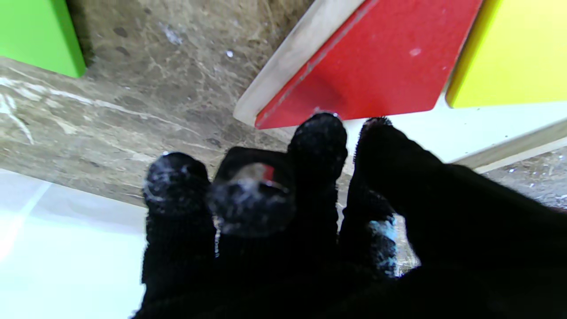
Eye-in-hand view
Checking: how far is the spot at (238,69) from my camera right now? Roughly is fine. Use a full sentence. The spot at (238,69) appears at a camera distance of 131 mm.
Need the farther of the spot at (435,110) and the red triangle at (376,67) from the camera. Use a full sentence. Of the spot at (435,110) and the red triangle at (376,67), the one farther from the camera is the spot at (435,110).
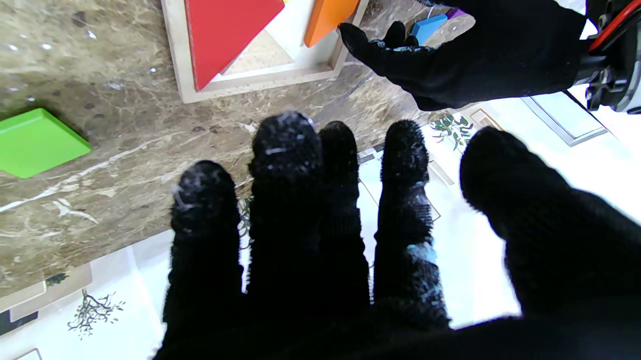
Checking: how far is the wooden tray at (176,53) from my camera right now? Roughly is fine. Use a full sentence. The wooden tray at (176,53) appears at a camera distance of 189 mm.
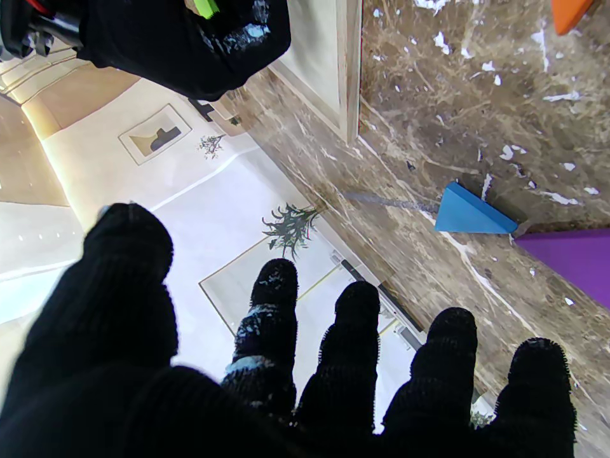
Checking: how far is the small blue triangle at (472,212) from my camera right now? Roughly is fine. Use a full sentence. The small blue triangle at (472,212) appears at a camera distance of 207 mm.
